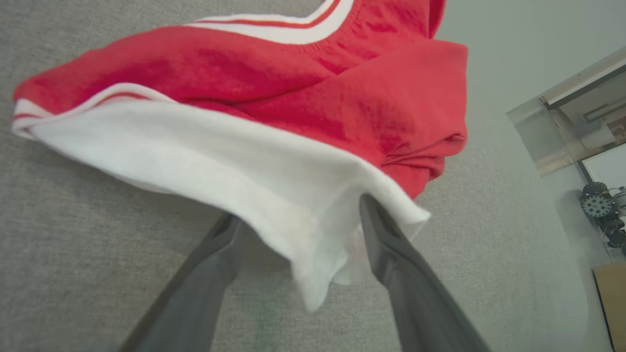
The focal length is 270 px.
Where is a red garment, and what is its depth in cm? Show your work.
Pixel: (360, 87)
Endpoints: (14, 97), (465, 97)
Apparent size = 465 - 14 = 451 px
Real size: about 24.5 cm
Depth = focal length * real size / apparent size = 270 * 24.5 / 451 = 14.7 cm
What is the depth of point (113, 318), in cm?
10.1
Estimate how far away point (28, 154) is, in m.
0.10
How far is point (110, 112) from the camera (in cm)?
8.9
